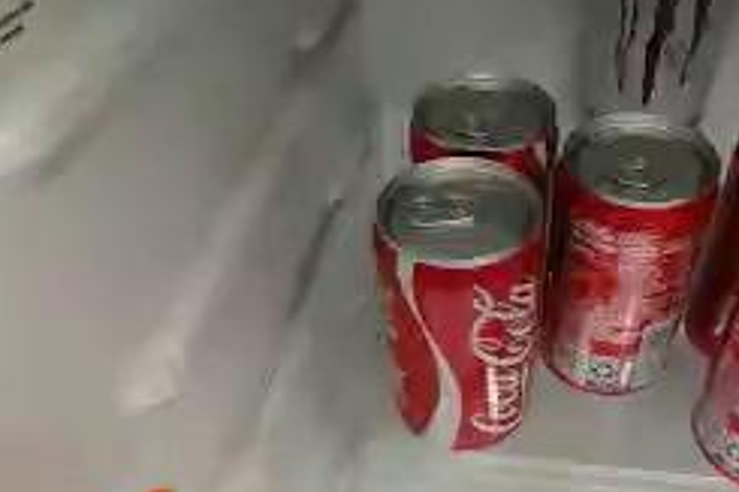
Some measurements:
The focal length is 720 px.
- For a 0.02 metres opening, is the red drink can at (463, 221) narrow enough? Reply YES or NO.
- NO
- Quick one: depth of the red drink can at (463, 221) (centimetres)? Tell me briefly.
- Along the camera's viewing axis, the red drink can at (463, 221) is 22.6 centimetres out.
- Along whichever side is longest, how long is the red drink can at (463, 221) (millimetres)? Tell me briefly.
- The longest measurement of the red drink can at (463, 221) is around 109 millimetres.
